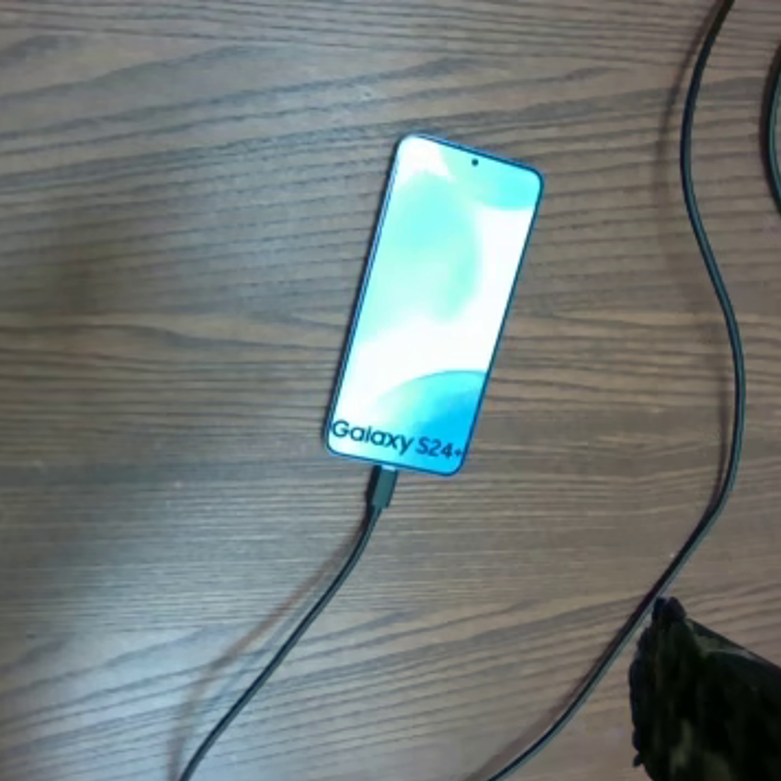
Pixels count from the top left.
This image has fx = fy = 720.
(1) Confirm or deny: the phone is wider than 4 inches. Yes or no?
Solution: No
(2) Work out how far the phone is from the camera's viewpoint. I need it in inches. Answer in a sentence.
Solution: Measured from the camera, the phone is 13.4 inches away.
(3) How far does the phone extend at its longest (inches)? Answer in a sentence.
Solution: Judging from the image, the phone is about 6.2 inches long.
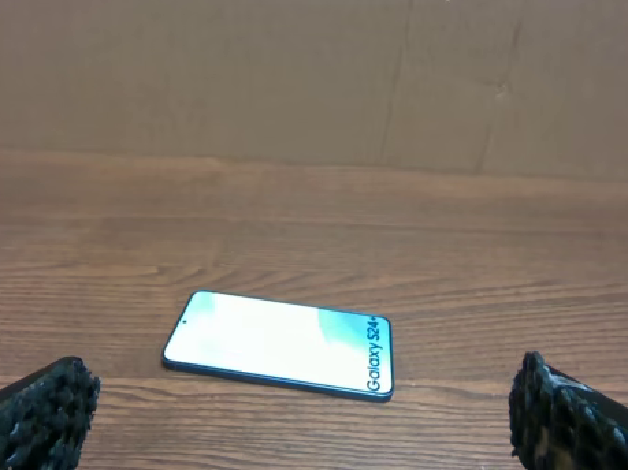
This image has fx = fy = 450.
(4) Work out how far the phone is from the camera's viewpoint. I need it in inches. Answer in a sentence.
Solution: Measured from the camera, the phone is 12.5 inches away.
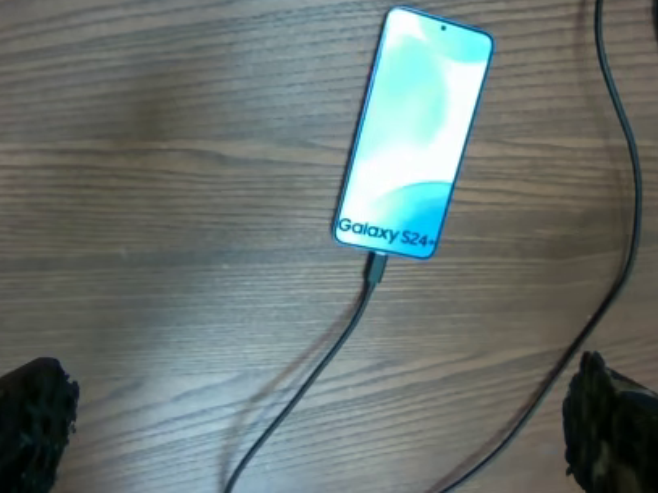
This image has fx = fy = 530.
(5) Work out how far the phone is from the camera's viewpoint. I need it in inches. Answer in a sentence.
Solution: Measured from the camera, the phone is 13.4 inches away.
